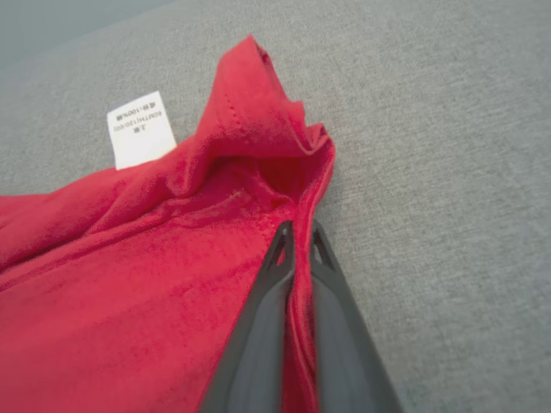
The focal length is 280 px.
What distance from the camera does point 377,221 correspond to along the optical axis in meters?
0.107

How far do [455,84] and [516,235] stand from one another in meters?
0.078

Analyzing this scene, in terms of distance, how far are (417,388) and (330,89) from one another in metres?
0.132

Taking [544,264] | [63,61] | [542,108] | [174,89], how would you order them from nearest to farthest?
[544,264] → [542,108] → [174,89] → [63,61]

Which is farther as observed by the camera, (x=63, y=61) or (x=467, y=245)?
(x=63, y=61)

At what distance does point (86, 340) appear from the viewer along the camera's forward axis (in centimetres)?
10.3

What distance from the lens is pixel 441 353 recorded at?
3.32 inches

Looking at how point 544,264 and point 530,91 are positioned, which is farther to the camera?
point 530,91

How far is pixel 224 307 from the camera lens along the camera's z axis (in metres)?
0.098

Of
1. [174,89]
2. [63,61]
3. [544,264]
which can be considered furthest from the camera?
[63,61]

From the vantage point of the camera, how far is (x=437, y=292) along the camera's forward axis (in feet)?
0.301

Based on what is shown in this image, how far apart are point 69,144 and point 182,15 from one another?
15.5 cm

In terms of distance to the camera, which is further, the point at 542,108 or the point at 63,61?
the point at 63,61

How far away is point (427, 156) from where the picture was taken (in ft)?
0.375

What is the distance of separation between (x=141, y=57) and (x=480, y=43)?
8.76 inches

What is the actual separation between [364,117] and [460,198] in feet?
0.181

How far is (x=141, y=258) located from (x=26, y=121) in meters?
0.180

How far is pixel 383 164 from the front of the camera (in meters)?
0.117

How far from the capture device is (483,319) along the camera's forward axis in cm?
8.5

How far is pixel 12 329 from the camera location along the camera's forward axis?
11.0cm

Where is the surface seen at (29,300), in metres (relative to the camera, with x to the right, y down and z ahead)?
(-0.098, 0.037, 0.113)

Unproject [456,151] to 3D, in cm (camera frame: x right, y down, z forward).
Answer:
(7.5, -2.3, 11.3)

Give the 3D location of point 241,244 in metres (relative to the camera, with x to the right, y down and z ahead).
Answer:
(-0.013, 0.014, 0.107)
